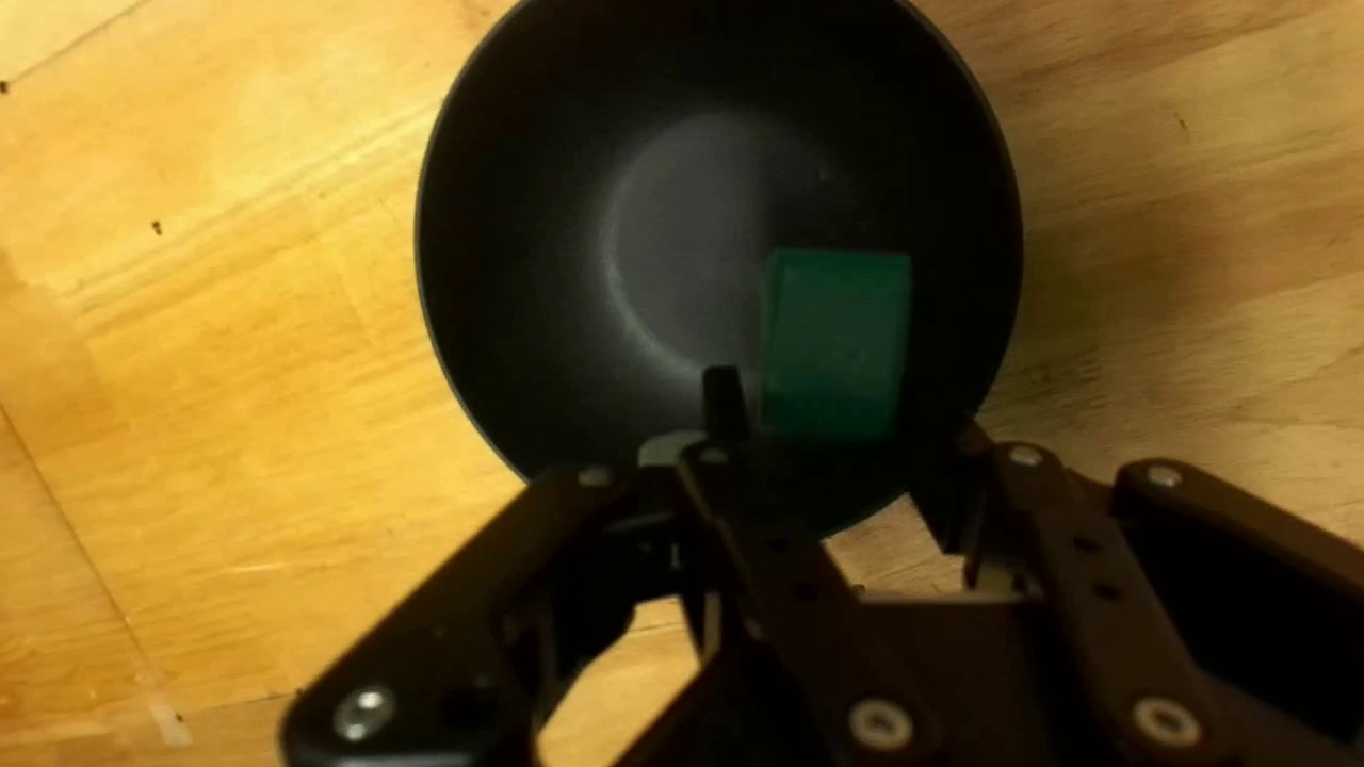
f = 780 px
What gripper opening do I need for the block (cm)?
3 centimetres
